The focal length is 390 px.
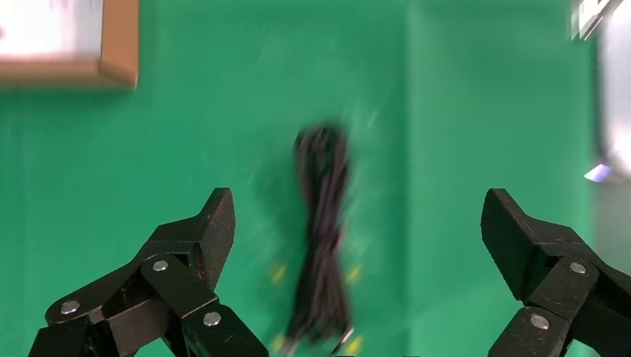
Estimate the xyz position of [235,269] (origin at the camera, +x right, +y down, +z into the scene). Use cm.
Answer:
(-6.6, 7.5, 32.9)

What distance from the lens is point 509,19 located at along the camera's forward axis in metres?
0.289

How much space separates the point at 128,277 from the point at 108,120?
0.876 feet

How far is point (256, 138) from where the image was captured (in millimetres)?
320

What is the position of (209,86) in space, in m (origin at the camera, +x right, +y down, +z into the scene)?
(-0.085, -0.074, 0.321)

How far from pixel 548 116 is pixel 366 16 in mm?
159

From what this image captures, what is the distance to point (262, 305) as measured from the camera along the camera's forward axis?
324 mm

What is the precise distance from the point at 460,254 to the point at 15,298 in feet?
1.217

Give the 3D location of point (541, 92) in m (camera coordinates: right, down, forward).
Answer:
(0.172, -0.066, 0.288)

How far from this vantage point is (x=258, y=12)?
31.3 centimetres

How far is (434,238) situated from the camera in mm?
306

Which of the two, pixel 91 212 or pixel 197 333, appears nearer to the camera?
pixel 197 333

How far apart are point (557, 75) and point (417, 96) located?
0.349 feet

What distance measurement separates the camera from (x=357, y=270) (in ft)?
1.023

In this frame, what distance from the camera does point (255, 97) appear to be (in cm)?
31.7

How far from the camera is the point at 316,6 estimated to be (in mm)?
307

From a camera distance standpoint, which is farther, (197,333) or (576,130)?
(576,130)

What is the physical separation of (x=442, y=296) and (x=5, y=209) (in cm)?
36.9

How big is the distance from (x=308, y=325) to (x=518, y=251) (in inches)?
8.90

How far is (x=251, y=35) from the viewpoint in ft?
1.032
